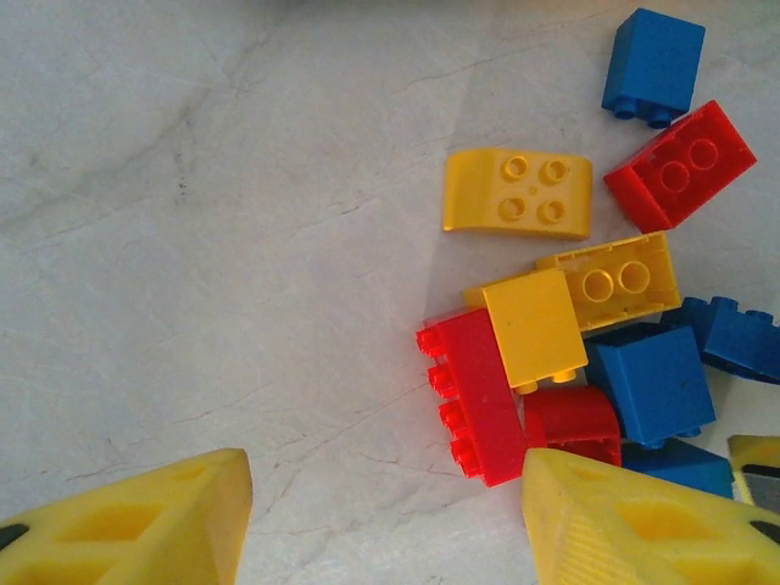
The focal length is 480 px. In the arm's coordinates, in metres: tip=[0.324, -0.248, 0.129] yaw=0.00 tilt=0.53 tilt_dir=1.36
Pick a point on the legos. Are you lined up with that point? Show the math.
Legos: at (530, 323)
Spot straight below the gripper: (353, 395)
Error right in the image ≈ 0.063 m
Error up in the image ≈ 0.029 m
Image right, in the arm's axes = (cos(yaw), sin(yaw)) = (cos(0.00), sin(0.00)) = (1.000, 0.000)
Image up, in the arm's axes = (-sin(yaw), cos(yaw)) = (0.000, 1.000)
Move = error right * image right + error up * image up = 0.063 * (1.000, 0.000) + 0.029 * (0.000, 1.000) = (0.063, 0.029) m
Target = tip + move = (0.324, -0.248) + (0.063, 0.029) = (0.387, -0.219) m
Distance to move = sqrt(0.063^2 + 0.029^2) = 0.069 m
Lined up (within 0.02 m)? 0.069 >= 0.02, so no
